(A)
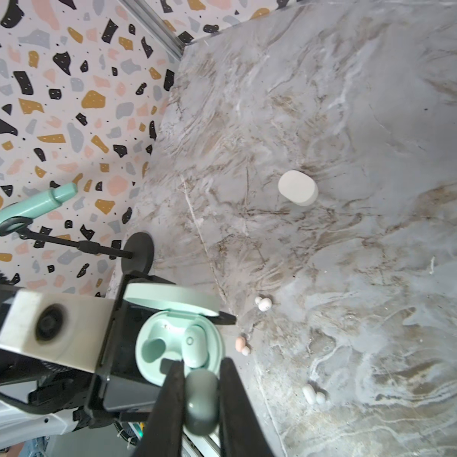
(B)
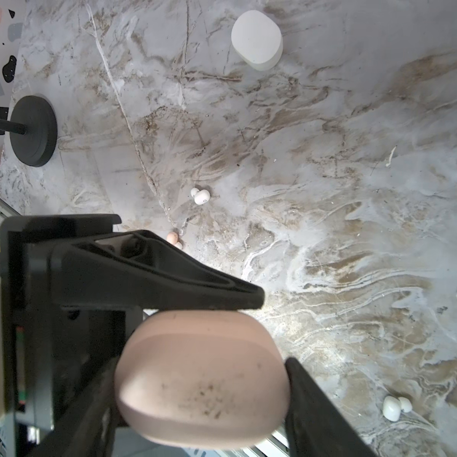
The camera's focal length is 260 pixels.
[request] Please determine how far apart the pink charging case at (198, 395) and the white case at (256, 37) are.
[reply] 31.0 centimeters
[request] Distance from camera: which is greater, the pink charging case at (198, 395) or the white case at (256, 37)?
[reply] The white case
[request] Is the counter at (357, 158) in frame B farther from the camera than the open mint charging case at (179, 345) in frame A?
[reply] Yes
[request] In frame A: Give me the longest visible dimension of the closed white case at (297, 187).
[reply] 6.3 centimeters
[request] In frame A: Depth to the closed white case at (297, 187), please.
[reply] 38.0 centimeters
